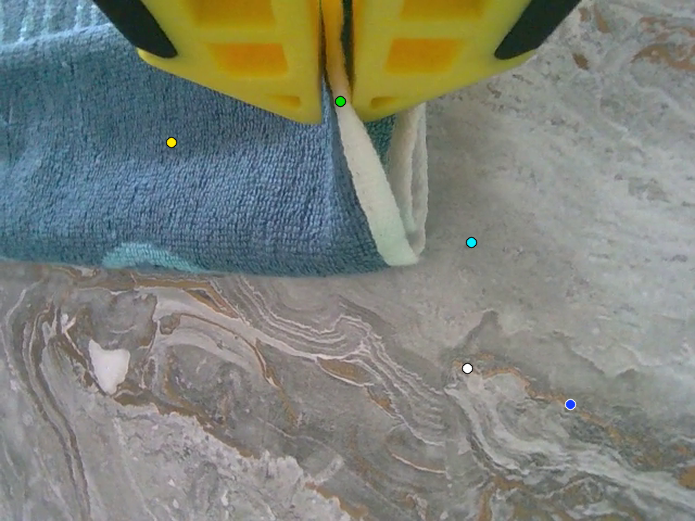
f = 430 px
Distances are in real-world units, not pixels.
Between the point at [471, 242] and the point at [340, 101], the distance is 4.9 centimeters.
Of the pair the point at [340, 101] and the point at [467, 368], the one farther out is the point at [467, 368].
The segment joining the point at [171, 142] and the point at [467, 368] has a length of 10.1 centimeters.
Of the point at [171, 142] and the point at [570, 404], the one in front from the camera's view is the point at [570, 404].
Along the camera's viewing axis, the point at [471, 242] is 10.6 centimeters out.
